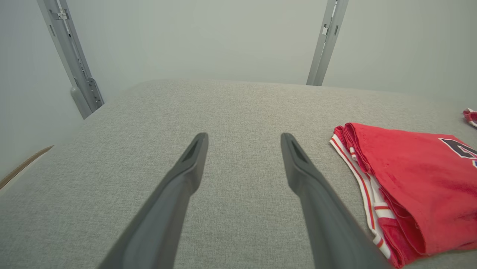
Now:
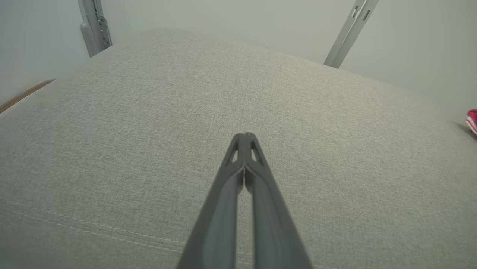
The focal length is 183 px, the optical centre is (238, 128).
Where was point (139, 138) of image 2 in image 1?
[123, 207]
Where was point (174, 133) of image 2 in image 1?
hidden
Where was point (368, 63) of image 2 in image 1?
[349, 72]
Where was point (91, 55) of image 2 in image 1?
[84, 117]
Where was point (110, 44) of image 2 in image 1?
[102, 102]
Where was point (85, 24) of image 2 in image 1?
[74, 88]
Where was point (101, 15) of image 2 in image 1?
[90, 76]
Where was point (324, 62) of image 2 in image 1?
[307, 80]
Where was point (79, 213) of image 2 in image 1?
out of view
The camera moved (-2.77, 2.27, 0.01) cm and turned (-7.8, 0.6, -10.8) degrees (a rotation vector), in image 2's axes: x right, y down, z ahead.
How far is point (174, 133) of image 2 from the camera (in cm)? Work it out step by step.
Same point in image 1: hidden, so can't triangulate
Estimated depth ≈ 21.3 cm
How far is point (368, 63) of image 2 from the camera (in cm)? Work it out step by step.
Same point in image 1: (349, 72)
Lens distortion: small
Corrected for the turn = (349, 72) rotated by (7.8, -0.6, 10.8) degrees = (362, 67)
Shift in x = 362 - 368 = -6 px, too small to triangulate
Estimated depth ≈ 75.5 cm
